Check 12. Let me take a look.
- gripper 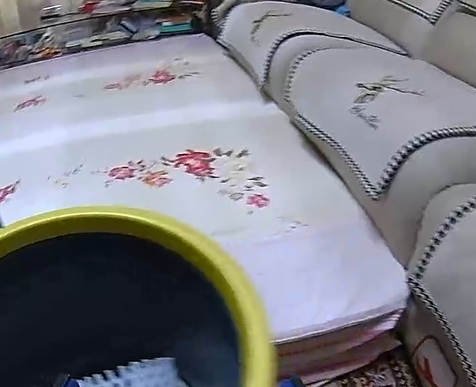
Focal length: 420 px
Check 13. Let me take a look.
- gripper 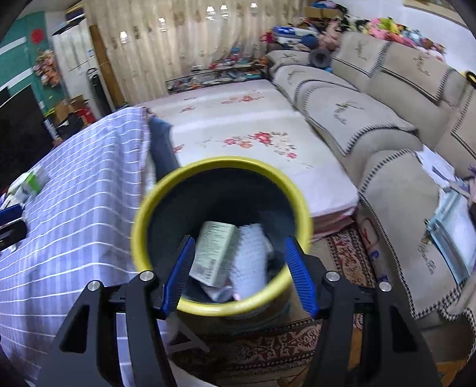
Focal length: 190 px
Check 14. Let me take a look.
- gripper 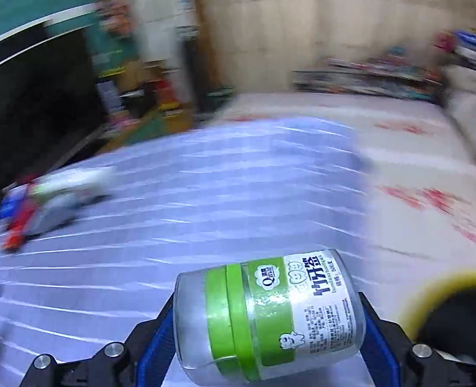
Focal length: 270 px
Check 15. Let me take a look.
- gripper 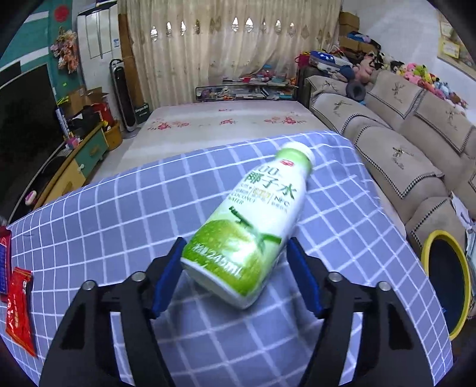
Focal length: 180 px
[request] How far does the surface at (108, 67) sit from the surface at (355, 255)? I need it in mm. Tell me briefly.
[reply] Close to 2380 mm.
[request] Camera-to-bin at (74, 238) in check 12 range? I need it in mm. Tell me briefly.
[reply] The bin at (74, 238) in check 12 sits about 279 mm away.
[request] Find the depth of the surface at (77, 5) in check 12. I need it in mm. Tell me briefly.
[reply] Its depth is about 2341 mm.
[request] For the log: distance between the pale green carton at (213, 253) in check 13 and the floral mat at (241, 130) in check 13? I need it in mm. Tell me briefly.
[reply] ~1077 mm
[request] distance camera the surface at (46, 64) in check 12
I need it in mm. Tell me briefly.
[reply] The depth is 2033 mm.
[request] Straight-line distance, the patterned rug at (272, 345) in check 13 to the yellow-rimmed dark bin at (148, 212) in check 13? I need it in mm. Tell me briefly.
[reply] Roughly 734 mm in a straight line.
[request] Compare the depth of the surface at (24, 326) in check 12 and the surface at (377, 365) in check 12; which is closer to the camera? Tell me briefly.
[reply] The surface at (24, 326) in check 12 is closest.
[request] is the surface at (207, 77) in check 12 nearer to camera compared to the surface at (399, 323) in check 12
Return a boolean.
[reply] False
